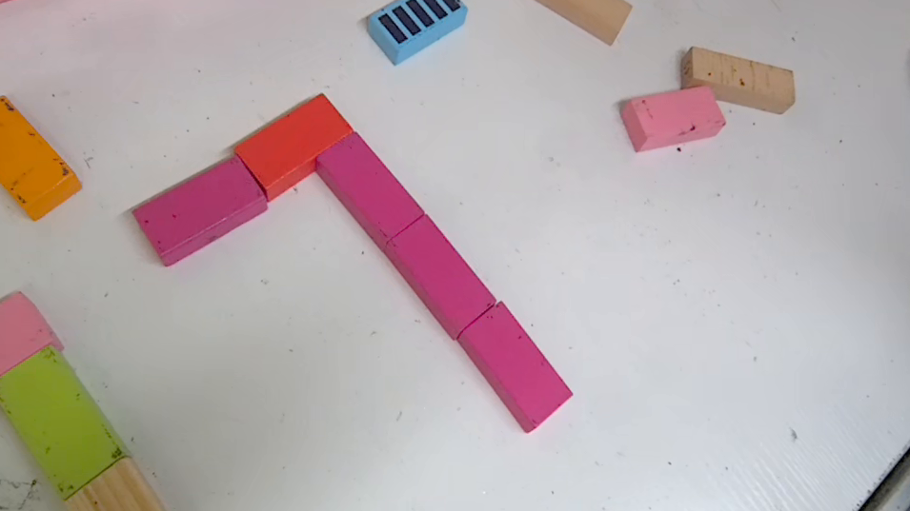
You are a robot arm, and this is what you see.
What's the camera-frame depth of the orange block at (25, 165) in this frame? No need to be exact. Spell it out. Twelve inches
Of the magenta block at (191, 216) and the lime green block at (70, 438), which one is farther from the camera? The magenta block
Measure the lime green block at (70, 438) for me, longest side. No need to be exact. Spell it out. Two inches
